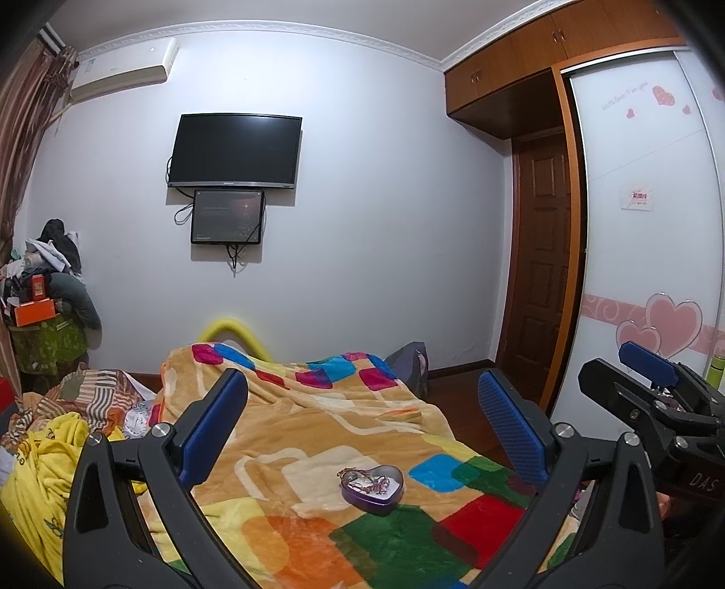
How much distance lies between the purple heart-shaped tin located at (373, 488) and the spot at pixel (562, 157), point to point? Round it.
2.2 m
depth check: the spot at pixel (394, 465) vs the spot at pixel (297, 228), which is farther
The spot at pixel (297, 228)
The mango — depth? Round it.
This image doesn't seem to have a mango in it.
